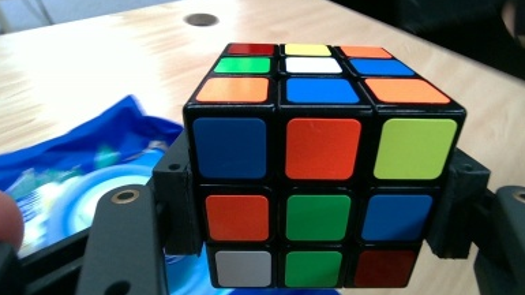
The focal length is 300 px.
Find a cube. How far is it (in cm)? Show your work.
Location: (322, 161)
Edge pixels: (191, 165), (447, 165)
Apparent size = 447 − 191 = 256 px
Physical size ≈ 5.7 cm
Depth = focal length × physical size / apparent size = 300 × 5.7 / 256 = 6.7 cm
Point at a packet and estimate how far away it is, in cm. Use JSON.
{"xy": [74, 170], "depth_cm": 20.0}
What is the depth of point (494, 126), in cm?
32.0
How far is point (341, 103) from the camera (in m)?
0.06
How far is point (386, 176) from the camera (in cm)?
6.6
